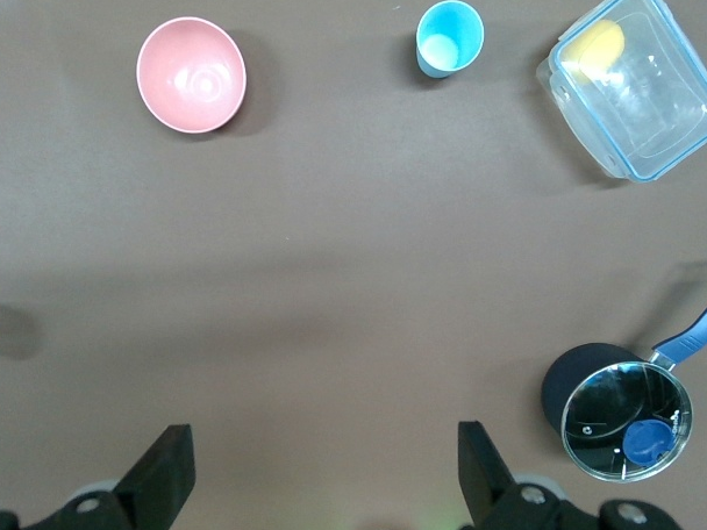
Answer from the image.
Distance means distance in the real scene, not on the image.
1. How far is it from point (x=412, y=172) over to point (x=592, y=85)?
23.9 centimeters
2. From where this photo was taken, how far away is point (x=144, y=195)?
62.6 centimeters
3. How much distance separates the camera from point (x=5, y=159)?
62.0 centimeters
